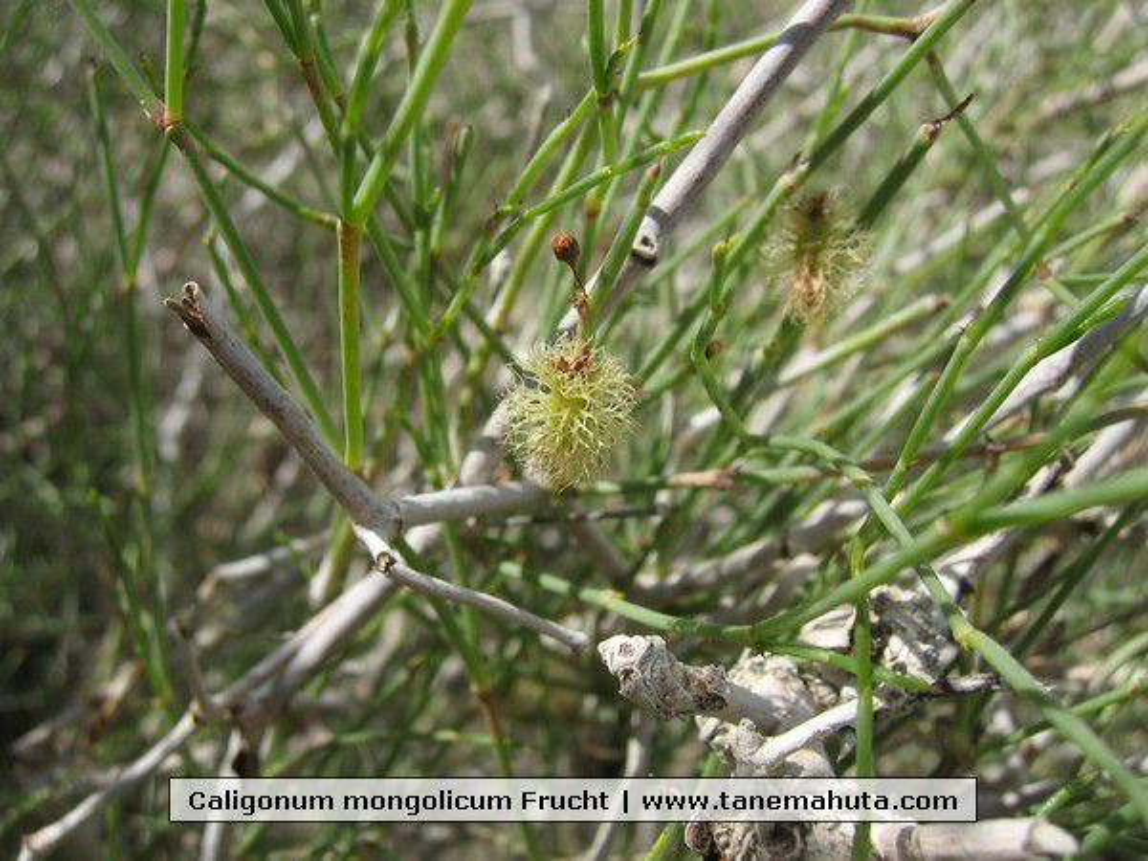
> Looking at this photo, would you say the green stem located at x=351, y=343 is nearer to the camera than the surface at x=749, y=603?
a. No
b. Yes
b.
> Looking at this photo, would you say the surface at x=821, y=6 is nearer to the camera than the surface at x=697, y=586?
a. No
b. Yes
b.
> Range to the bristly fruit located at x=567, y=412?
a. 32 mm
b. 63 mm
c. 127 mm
c.
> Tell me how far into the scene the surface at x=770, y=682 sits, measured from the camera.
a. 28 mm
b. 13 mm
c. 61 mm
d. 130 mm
d.
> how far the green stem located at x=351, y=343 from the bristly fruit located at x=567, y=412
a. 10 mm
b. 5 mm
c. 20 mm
c.
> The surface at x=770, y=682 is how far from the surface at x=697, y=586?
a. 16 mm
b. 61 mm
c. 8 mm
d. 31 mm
d.
